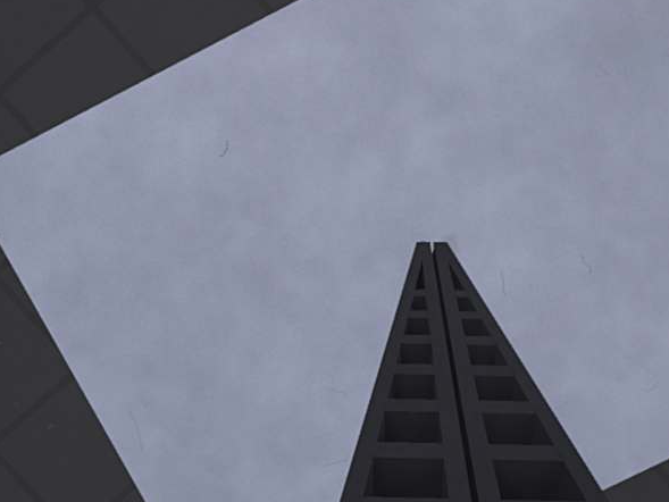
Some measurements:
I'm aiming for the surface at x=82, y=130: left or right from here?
Should be left.

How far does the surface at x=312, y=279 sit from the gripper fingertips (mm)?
Roughly 103 millimetres.

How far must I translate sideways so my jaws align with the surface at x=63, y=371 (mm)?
153 millimetres to the left, approximately.

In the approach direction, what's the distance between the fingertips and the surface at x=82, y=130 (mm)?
97 millimetres or so.

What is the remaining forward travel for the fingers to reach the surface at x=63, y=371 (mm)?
Something like 65 millimetres.

